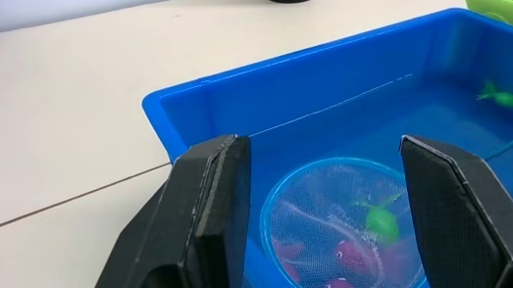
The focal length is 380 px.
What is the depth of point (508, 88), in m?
0.34
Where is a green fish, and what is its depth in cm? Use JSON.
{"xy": [504, 98], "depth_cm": 33.5}
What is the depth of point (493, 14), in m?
0.35
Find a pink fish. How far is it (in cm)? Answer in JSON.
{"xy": [356, 255], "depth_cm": 19.6}
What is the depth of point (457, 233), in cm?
6.6
